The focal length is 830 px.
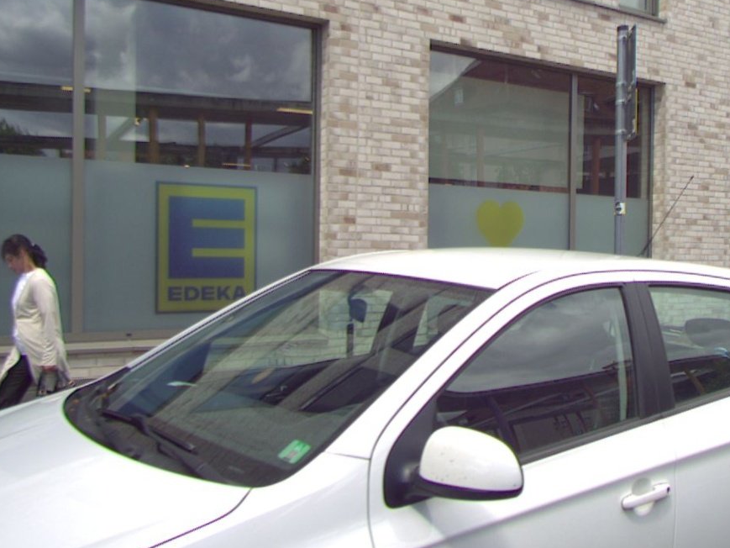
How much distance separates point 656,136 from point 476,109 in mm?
2902

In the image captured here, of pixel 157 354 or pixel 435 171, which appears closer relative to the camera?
pixel 157 354

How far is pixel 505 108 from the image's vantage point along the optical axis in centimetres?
1059

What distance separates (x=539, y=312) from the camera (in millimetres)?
2412

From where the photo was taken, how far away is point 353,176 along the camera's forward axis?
29.6ft

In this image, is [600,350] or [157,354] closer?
[157,354]

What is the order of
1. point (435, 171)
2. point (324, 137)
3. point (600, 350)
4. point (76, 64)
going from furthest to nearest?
point (435, 171) > point (324, 137) > point (76, 64) > point (600, 350)

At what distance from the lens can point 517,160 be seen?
1073 centimetres

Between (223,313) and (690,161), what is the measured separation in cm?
1003

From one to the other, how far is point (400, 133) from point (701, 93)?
5174 mm

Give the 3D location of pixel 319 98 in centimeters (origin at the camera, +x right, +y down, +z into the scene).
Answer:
(-47, -181, 902)

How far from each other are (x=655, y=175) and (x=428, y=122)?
3697mm

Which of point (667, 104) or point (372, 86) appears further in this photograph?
point (667, 104)

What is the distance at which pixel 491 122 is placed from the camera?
34.4 feet

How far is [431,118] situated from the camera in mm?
10074

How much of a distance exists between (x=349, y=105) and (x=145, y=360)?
247 inches

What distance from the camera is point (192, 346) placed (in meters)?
2.98

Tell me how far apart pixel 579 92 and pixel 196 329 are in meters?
11.5

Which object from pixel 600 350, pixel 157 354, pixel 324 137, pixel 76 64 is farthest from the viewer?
pixel 324 137

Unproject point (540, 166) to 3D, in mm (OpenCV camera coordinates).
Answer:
(2350, -1377, 10932)

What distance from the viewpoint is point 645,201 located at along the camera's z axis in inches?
454

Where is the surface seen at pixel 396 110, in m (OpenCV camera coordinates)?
(0.35, -1.74, 9.23)

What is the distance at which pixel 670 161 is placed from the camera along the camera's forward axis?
11.4m
